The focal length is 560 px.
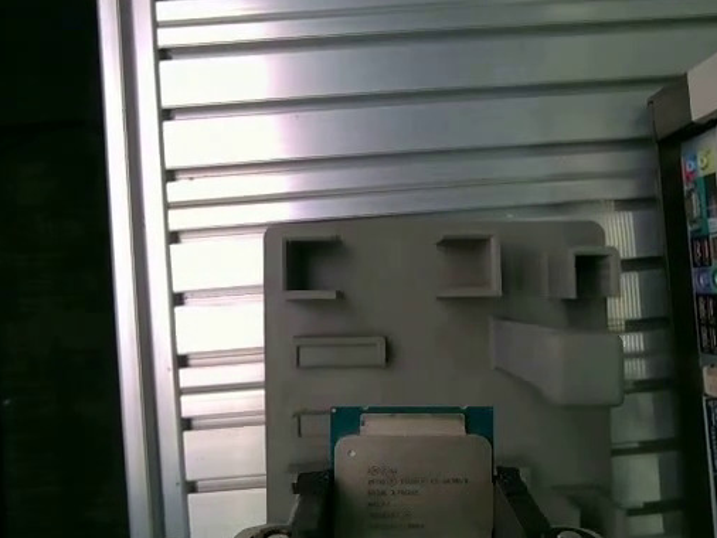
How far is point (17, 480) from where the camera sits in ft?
3.882

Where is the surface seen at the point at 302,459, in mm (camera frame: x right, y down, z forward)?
(-35, 118, 349)

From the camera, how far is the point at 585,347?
21.4 centimetres

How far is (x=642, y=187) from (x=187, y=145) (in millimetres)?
298

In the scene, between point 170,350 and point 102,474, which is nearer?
point 170,350

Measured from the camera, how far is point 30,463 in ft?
3.889

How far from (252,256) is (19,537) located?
1182 millimetres

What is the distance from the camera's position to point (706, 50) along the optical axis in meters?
0.365

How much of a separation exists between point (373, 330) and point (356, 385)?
0.118 ft

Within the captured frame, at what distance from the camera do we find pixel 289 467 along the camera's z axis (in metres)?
0.348

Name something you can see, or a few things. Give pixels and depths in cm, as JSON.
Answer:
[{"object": "cpu", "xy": [414, 500], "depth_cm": 14.9}, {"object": "grey fixture block", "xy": [408, 310], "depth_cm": 35.4}]

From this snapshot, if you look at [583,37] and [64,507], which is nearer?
[583,37]

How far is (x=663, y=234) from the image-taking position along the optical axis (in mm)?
344

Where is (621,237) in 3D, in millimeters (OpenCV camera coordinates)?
(172, -21, 362)

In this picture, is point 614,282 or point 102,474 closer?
point 614,282

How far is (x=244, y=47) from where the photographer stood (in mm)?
369

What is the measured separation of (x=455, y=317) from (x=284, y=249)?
4.60 inches

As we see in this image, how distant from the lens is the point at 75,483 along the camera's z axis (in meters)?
1.185
